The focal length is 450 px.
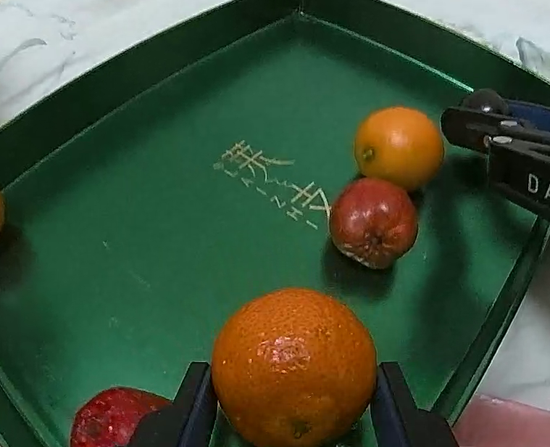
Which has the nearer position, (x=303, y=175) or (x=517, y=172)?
(x=517, y=172)

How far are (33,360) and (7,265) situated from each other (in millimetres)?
49

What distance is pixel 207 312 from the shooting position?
0.519ft

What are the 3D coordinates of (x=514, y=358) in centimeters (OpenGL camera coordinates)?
(9.2, -5.0, -14.7)

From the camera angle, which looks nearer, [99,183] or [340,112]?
[99,183]

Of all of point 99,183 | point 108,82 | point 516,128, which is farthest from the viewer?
point 108,82

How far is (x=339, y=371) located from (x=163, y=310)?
0.269ft

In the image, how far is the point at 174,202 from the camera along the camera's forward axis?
19.0 centimetres

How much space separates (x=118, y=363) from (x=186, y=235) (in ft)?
0.194

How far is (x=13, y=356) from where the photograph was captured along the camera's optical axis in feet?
0.469

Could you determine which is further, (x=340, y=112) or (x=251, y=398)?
(x=340, y=112)

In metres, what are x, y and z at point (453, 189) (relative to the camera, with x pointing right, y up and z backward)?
(0.084, 0.017, -0.199)

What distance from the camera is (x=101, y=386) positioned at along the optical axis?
0.455 ft

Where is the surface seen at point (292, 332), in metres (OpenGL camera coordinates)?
(0.004, -0.026, -0.103)

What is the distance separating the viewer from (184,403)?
0.297ft

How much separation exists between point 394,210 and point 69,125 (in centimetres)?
16.6

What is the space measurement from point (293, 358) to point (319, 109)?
0.534 feet

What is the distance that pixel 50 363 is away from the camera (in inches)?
5.61

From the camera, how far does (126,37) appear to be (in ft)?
0.886

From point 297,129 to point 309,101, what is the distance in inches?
1.01

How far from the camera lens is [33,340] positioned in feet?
0.485

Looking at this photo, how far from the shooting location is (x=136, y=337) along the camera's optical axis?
0.151 m

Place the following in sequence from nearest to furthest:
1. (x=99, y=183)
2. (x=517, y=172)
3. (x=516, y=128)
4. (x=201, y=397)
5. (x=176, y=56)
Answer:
(x=201, y=397)
(x=517, y=172)
(x=516, y=128)
(x=99, y=183)
(x=176, y=56)
